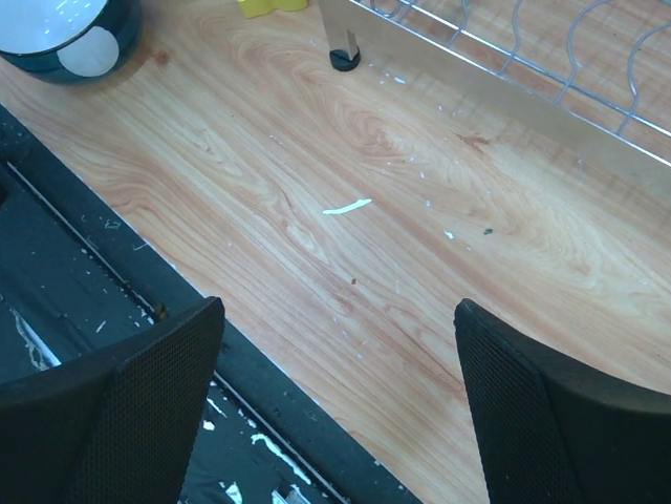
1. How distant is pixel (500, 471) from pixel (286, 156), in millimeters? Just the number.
268
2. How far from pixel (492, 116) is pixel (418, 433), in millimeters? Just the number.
218
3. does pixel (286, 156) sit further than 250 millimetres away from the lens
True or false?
True.
